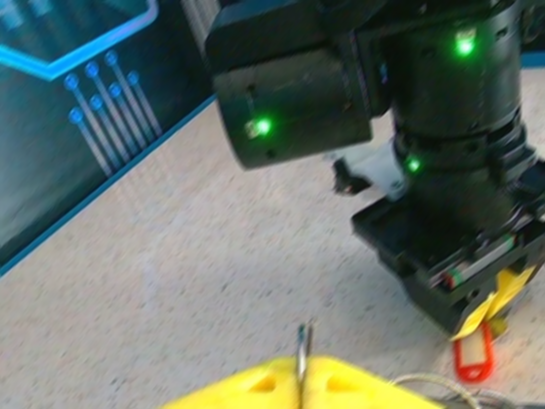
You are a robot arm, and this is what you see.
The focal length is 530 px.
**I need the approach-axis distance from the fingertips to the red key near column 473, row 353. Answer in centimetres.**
16.6 cm

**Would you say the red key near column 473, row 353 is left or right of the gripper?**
right

